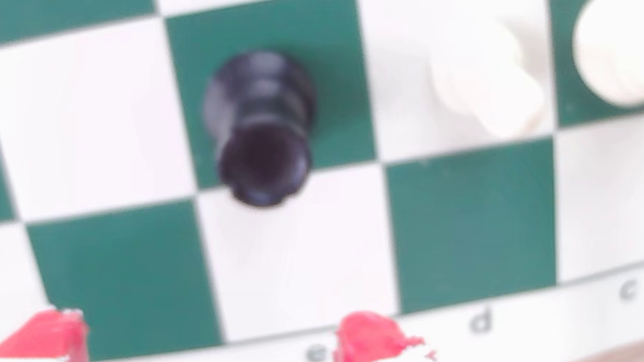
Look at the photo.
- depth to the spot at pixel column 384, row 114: 17.7 centimeters
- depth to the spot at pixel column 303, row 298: 19.1 centimeters
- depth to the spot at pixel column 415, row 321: 19.5 centimeters
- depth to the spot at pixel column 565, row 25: 17.3 centimeters
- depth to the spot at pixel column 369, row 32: 17.0 centimeters
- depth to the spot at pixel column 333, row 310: 19.2 centimeters
